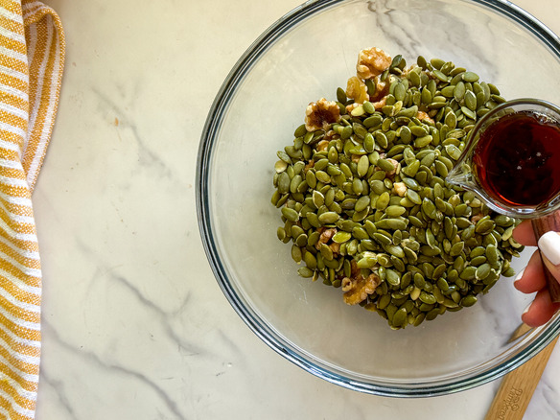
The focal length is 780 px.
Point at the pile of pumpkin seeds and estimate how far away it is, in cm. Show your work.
Location: (396, 196)
Edge pixels: (392, 59), (404, 326)
Size in pixels = √((404 − 392)² + (326 − 59)²) = 267 px
Real size ≈ 13.8 cm
Depth = focal length × real size ÷ size in pixels = 780 × 13.8 ÷ 267 = 40.3 cm
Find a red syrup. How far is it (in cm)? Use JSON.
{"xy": [524, 159], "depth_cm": 37.1}
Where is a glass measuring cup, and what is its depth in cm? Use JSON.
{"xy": [526, 164], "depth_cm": 37.0}
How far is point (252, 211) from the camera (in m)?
0.439
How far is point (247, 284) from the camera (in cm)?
43.5
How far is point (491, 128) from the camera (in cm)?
37.8
